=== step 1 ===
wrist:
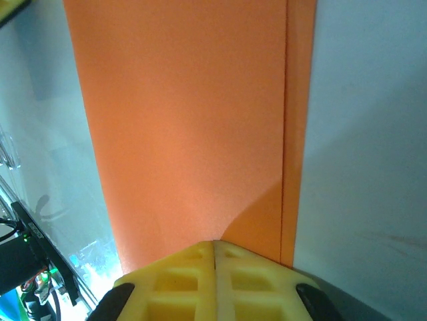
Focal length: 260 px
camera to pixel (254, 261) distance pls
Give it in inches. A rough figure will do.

3 inches.

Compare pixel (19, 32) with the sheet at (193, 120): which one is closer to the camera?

The sheet at (193, 120).

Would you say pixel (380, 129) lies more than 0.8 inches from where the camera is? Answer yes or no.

Yes.

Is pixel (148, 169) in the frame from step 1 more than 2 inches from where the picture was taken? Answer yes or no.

Yes.

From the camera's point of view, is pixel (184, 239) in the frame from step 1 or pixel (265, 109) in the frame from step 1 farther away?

Pixel (184, 239) in the frame from step 1.

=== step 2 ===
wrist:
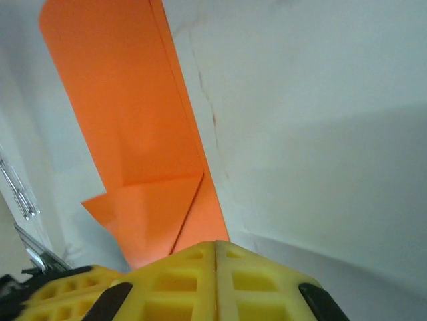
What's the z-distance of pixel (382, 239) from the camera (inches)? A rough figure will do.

3 inches.

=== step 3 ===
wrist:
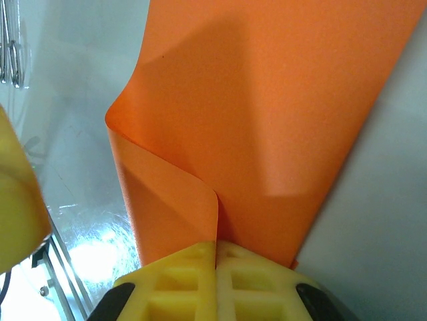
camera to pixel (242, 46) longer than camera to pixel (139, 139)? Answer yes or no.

No.

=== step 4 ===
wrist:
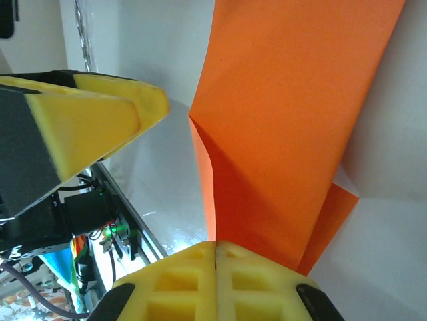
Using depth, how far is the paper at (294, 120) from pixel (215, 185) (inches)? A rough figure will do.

2 inches.

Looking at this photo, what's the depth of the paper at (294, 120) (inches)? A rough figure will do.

4 inches.

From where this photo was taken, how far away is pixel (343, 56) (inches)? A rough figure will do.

4 inches.

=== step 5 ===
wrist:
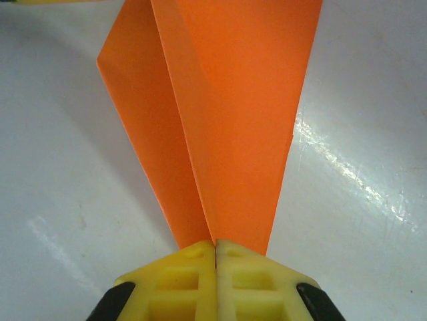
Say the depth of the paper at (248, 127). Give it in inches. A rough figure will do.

5 inches.

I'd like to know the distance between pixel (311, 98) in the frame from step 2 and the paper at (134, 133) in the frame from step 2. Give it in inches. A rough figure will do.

4 inches.

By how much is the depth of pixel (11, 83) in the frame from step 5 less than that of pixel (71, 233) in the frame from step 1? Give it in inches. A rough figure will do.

5 inches.

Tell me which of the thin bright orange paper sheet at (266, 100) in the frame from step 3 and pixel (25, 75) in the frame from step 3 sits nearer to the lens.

The thin bright orange paper sheet at (266, 100) in the frame from step 3.

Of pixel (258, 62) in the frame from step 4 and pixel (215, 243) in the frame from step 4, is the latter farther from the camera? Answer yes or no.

No.

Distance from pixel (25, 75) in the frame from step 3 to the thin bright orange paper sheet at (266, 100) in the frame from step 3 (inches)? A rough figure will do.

11 inches.

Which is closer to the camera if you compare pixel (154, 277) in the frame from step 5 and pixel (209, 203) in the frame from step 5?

Pixel (154, 277) in the frame from step 5.

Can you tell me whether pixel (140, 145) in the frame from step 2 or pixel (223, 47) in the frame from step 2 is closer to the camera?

Pixel (223, 47) in the frame from step 2.

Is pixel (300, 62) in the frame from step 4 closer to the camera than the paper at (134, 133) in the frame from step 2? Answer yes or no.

Yes.

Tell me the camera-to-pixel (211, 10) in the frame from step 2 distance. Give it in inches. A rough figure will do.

3 inches.

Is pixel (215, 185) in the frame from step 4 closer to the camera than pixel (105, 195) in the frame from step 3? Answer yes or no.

Yes.

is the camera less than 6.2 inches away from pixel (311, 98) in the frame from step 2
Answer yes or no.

Yes.

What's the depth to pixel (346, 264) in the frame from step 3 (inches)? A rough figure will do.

3 inches.

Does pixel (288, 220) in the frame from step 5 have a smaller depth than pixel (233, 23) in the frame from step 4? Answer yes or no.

Yes.

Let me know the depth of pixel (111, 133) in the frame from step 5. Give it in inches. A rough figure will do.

5 inches.

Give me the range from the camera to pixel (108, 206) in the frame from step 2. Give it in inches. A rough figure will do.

7 inches.

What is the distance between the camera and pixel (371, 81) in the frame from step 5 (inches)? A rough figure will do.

5 inches.

